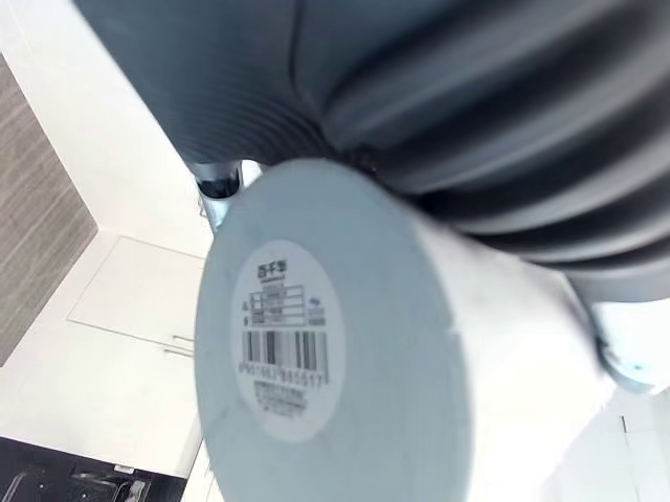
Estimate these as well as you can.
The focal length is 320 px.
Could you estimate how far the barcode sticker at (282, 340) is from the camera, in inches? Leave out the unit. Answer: 3.0
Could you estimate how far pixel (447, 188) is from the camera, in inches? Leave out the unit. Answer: 2.4
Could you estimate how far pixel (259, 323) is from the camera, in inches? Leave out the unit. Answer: 3.2
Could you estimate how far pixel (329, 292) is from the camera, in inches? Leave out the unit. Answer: 2.7
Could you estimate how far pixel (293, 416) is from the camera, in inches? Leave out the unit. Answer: 2.9
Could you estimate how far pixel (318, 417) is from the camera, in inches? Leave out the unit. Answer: 2.7
